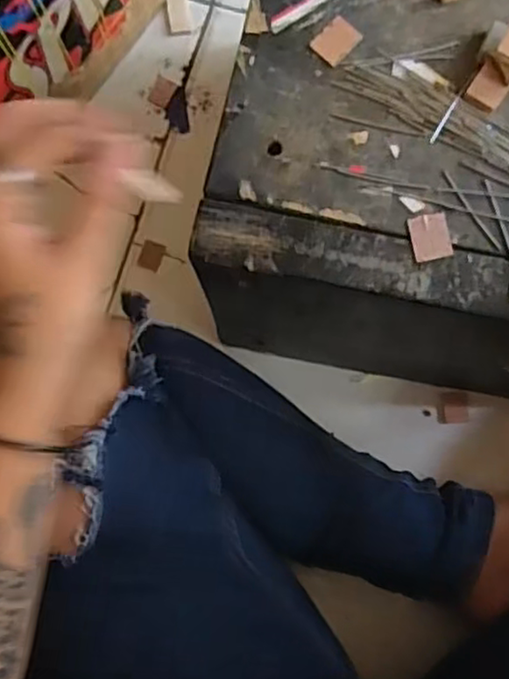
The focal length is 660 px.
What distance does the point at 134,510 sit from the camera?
1.255 feet

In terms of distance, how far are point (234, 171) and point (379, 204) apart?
0.08 meters

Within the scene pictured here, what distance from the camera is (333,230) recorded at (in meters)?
0.36

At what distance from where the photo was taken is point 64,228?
0.936 ft

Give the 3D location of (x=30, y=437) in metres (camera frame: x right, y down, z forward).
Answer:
(-0.103, 0.046, 0.296)

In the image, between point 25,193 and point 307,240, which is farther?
point 307,240

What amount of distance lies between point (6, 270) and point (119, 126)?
358mm

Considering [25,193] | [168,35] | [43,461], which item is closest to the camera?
[25,193]

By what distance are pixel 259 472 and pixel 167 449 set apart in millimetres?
67

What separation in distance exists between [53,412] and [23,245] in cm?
7.8

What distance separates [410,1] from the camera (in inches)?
15.20

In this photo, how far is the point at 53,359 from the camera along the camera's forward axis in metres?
0.29

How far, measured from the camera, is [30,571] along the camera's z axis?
311mm

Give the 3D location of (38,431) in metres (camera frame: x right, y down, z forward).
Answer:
(-0.100, 0.044, 0.301)

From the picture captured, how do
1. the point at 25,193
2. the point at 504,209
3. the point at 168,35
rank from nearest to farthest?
1. the point at 25,193
2. the point at 504,209
3. the point at 168,35

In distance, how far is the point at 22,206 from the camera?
278 mm

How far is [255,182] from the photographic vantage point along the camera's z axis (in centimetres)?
36.4

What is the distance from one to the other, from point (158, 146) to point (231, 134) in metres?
0.24

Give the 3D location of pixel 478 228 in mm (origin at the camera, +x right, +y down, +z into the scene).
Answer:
(117, -55, 354)

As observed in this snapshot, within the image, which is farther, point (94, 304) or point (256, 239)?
point (256, 239)

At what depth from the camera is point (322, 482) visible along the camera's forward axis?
0.44m

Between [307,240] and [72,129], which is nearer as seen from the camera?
[72,129]

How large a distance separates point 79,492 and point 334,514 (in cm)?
17.8
